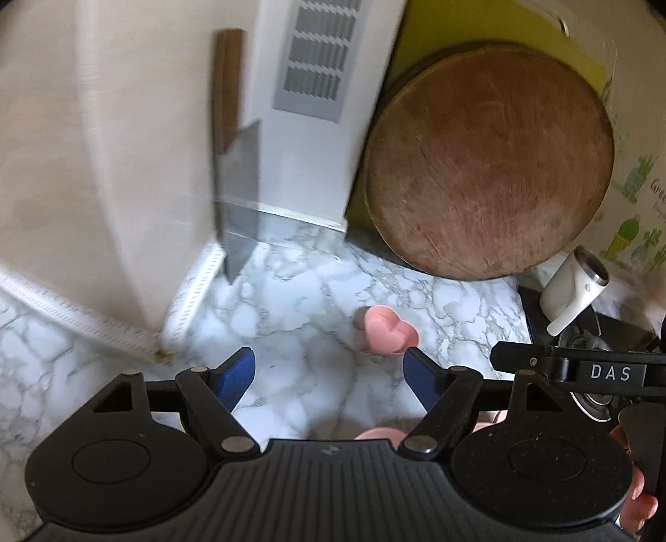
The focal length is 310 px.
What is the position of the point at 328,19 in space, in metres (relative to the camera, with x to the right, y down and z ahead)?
(-0.001, -0.269, 0.242)

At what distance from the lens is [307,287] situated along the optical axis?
0.424 meters

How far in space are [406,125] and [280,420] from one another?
34.0 centimetres

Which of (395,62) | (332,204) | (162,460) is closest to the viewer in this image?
(162,460)

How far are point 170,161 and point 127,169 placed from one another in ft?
0.181

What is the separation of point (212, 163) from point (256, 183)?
0.329 ft

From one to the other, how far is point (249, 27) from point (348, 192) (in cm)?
24.4

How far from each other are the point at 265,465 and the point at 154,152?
8.07 inches

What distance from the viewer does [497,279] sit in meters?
0.530

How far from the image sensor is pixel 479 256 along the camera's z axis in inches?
17.72

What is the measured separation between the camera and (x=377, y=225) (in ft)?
1.369

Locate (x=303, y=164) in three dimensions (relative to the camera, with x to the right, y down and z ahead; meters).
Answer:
(-0.032, -0.145, 0.377)

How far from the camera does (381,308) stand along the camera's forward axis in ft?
1.310

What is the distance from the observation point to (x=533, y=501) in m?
0.036

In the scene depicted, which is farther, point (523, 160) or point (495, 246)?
point (495, 246)

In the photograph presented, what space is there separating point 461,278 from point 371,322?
209 millimetres

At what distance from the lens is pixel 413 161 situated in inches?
13.25

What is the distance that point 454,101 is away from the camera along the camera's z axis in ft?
0.899

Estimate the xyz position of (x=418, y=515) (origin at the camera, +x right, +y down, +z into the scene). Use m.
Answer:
(0.015, 0.040, 0.039)

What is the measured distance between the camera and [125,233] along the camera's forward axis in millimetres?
172

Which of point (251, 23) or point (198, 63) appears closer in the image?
point (198, 63)

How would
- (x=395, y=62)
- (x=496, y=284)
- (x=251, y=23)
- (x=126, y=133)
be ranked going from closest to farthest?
(x=126, y=133) < (x=251, y=23) < (x=395, y=62) < (x=496, y=284)

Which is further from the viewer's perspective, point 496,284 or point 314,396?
point 496,284
